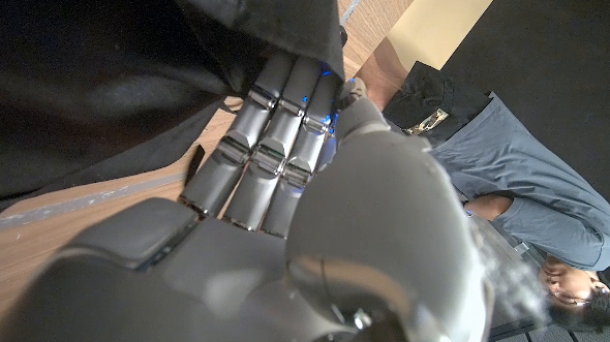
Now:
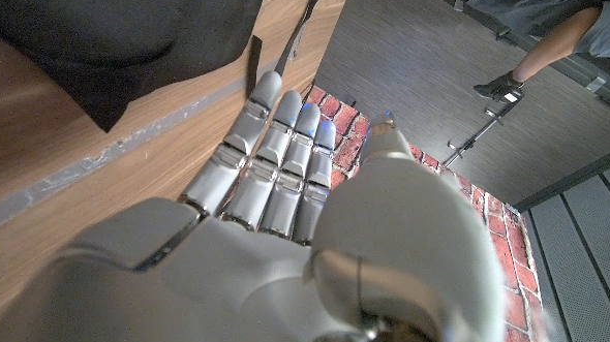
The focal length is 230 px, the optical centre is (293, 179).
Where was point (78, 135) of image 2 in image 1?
out of view
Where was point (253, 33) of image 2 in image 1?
[198, 143]
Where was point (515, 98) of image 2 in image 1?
hidden
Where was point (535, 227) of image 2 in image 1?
out of view
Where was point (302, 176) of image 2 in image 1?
moved
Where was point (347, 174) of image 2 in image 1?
hidden
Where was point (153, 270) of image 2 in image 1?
on the gripper
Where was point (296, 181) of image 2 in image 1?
moved
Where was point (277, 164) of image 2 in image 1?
moved
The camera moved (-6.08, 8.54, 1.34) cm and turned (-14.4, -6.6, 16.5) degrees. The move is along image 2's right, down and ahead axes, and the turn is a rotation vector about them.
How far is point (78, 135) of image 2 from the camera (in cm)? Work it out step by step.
Same point in image 1: out of view, so can't triangulate
Depth by eye ≈ 17.8 cm
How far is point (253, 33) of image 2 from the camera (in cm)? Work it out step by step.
Same point in image 1: (198, 143)
Lens distortion: small, but non-square pixels can throw off triangulation
Depth by eye ≈ 30.0 cm
